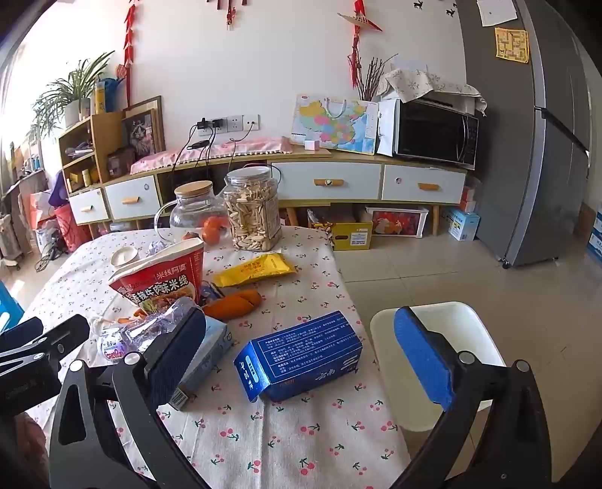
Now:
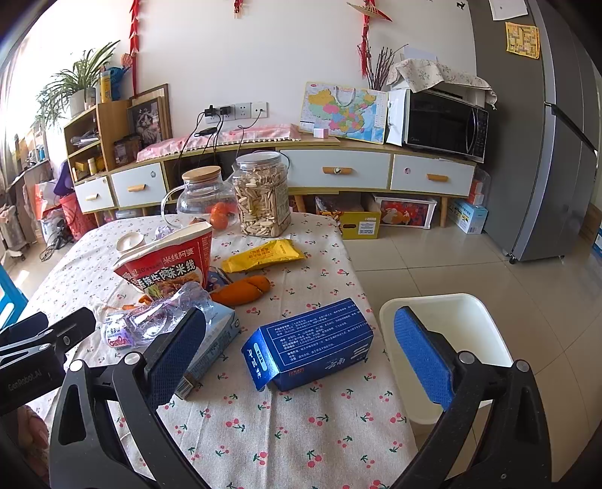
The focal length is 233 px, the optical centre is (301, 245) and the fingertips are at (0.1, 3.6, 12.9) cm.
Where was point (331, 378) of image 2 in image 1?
[321, 389]
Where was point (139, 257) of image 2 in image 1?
[133, 272]
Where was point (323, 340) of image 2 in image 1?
[313, 353]
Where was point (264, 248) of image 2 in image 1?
[255, 263]
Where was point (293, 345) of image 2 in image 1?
[284, 357]
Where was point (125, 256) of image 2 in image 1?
[120, 271]
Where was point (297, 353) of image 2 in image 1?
[287, 365]
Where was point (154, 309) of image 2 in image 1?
[149, 323]
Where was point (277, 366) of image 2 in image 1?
[268, 377]
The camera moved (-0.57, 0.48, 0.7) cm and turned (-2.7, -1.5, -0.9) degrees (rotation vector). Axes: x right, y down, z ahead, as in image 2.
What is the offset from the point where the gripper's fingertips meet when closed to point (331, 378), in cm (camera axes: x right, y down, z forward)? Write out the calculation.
In image 1: (321, 389)
Lens distortion: too large to triangulate
Depth ~ 21.1 cm
Right of the camera ~ 3.1 cm
Down from the camera ~ 13.8 cm
Offset = (right, down, depth) - fingertips = (3.1, 13.8, 21.1) - (0.1, 3.6, 12.9) = (3.0, 10.2, 8.2) cm
Between the fingers? no
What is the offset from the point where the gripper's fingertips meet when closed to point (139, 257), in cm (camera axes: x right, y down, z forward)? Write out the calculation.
In image 1: (133, 272)
Lens distortion: too large to triangulate
Depth ~ 21.6 cm
Right of the camera ~ -18.3 cm
Down from the camera ~ 1.3 cm
Offset = (right, down, depth) - fingertips = (-18.3, 1.3, 21.6) - (0.1, 3.6, 12.9) = (-18.4, -2.3, 8.7) cm
Between the fingers? no
